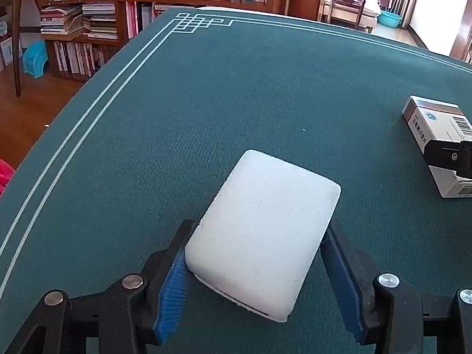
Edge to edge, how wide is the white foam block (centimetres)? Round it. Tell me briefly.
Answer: That'd be about 4 cm.
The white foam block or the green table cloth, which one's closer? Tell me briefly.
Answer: The white foam block is closer.
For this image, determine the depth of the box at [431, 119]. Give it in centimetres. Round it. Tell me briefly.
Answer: About 21 cm.
